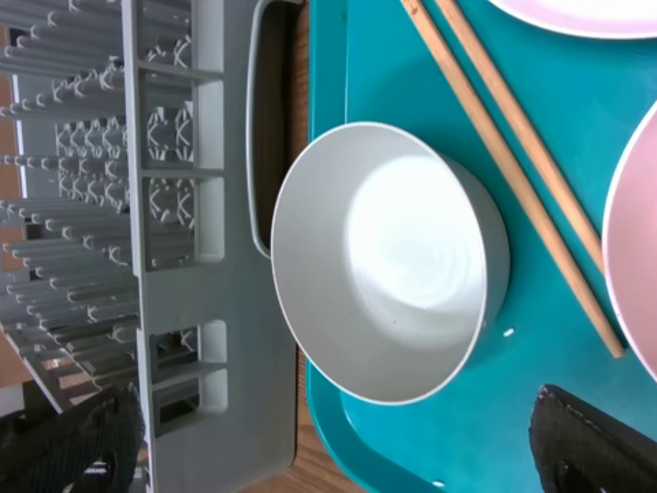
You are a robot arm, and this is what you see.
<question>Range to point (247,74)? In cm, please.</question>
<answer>25.3</answer>
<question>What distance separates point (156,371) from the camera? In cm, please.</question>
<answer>24.8</answer>
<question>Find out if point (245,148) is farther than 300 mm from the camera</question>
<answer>No.</answer>
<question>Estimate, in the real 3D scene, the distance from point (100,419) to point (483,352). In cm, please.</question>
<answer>17.1</answer>
